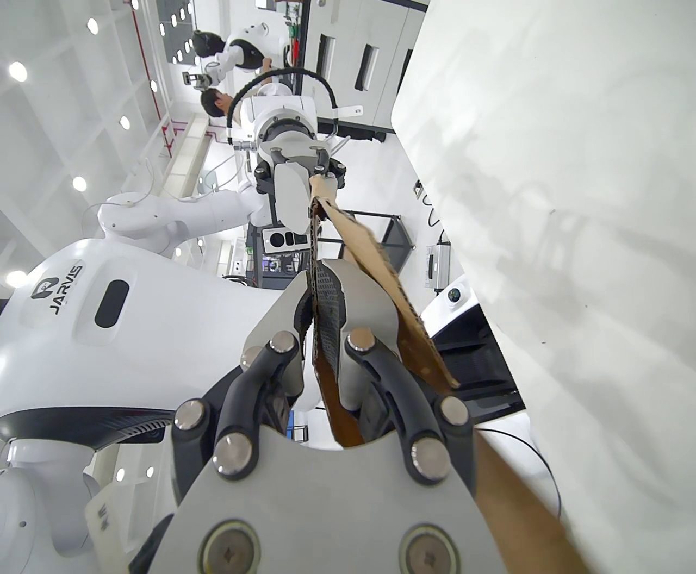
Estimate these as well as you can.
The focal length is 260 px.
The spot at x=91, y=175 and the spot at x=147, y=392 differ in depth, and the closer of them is the spot at x=147, y=392.
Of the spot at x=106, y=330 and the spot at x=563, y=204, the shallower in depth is the spot at x=563, y=204.
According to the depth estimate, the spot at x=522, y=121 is 0.28 m from the camera.
